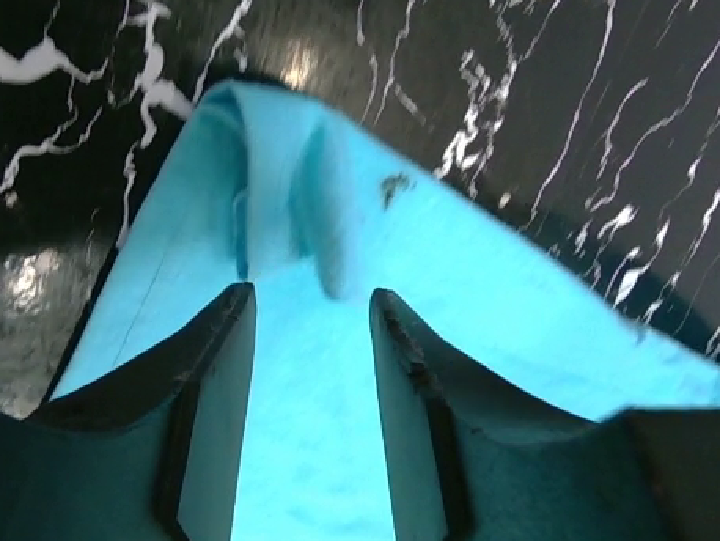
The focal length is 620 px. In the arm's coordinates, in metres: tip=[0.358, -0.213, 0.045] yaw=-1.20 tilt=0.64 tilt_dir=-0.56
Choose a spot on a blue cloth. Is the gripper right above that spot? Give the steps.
Blue cloth: pixel (274, 194)
Where the gripper would land: (263, 257)
Error right in the image ≈ 0.004 m
Error up in the image ≈ 0.019 m
Image right, in the arm's axes = (cos(yaw), sin(yaw)) = (cos(-1.20), sin(-1.20)) = (0.362, -0.932)
Image up, in the arm's axes = (-sin(yaw), cos(yaw)) = (0.932, 0.362)
Move = error right * image right + error up * image up = 0.004 * (0.362, -0.932) + 0.019 * (0.932, 0.362) = (0.019, 0.003) m
Goal = tip + move = (0.358, -0.213) + (0.019, 0.003) = (0.377, -0.210) m
Distance to move = sqrt(0.019^2 + 0.003^2) = 0.019 m
Lined up (within 0.02 m)? 0.019 < 0.02, so yes
